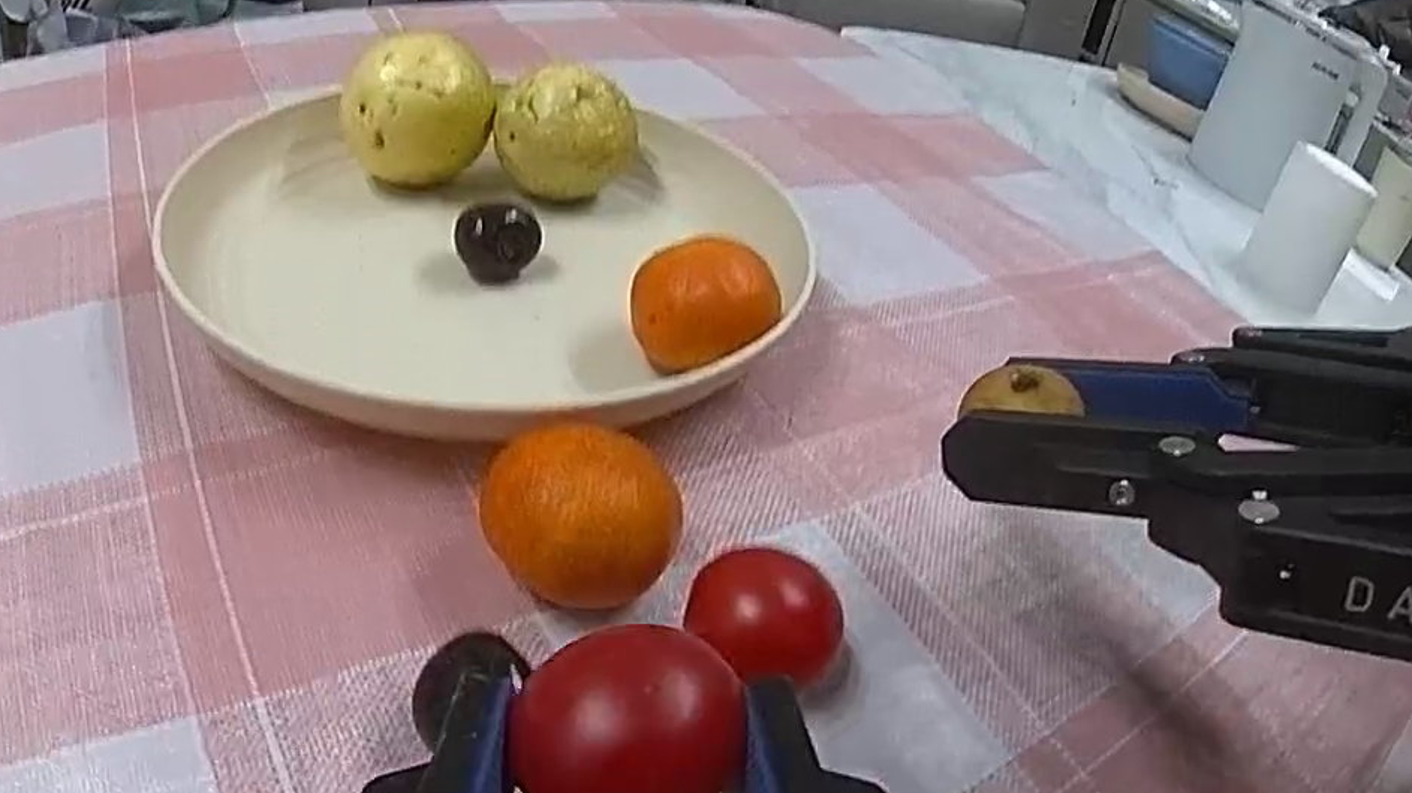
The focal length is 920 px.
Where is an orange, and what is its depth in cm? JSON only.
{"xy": [578, 512], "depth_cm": 17.2}
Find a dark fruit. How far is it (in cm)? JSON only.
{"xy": [470, 647], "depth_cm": 15.9}
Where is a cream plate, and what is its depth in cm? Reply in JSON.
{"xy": [330, 282], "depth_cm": 26.0}
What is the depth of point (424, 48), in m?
0.28
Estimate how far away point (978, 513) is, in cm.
23.5
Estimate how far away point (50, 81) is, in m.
0.36
